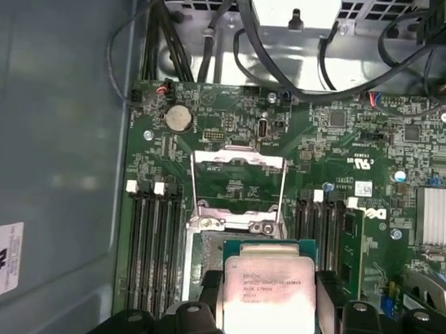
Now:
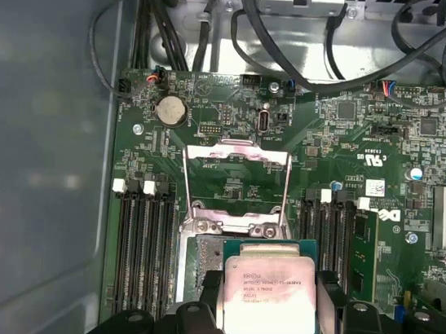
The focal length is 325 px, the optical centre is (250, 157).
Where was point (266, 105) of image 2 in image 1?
[264, 114]
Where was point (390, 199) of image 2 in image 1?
[376, 199]
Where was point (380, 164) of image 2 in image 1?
[368, 167]
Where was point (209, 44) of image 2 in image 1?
[213, 57]
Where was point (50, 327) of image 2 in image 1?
[73, 311]
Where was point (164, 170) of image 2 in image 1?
[172, 172]
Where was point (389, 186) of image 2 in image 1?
[376, 187]
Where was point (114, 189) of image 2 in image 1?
[127, 189]
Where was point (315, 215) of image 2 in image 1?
[308, 213]
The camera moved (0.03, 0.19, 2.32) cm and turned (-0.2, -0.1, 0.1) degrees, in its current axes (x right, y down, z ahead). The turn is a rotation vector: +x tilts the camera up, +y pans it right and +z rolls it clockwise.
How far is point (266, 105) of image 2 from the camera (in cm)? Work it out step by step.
In image 1: (264, 114)
Lens distortion: small
With the camera's turn undone = (264, 114) rotated by (0.2, 0.1, -0.1) degrees = (264, 113)
Shift in y = 113 - 105 = 8 px, too small to triangulate
Estimated depth: about 21.7 cm
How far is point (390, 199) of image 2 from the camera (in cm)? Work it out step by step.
In image 1: (376, 199)
Lens distortion: small
With the camera's turn undone = (376, 199) rotated by (0.2, 0.1, -0.1) degrees = (377, 198)
Shift in x = 377 - 390 = -13 px
Pixels from centre = 377 - 250 = 127 px
Depth = (focal length * move right - pixels from centre * move ahead) / shift = (325 * 0.03 - 127 * 2.32) / (-13) = (9.75 - 294.64) / (-13) = -284.89 / (-13) = 21.9 cm
